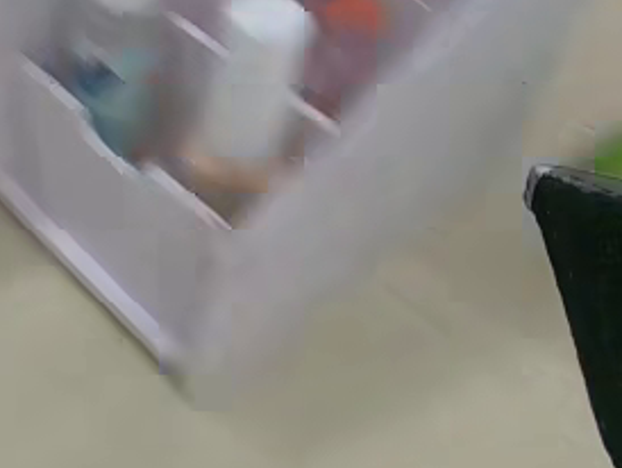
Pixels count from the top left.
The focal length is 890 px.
range to the spot at column 162, row 30: 0.266 m.
the spot at column 366, row 305 vs the spot at column 155, row 235 farther: The spot at column 366, row 305.
the spot at column 89, row 251 depth (from camera): 0.288 m.
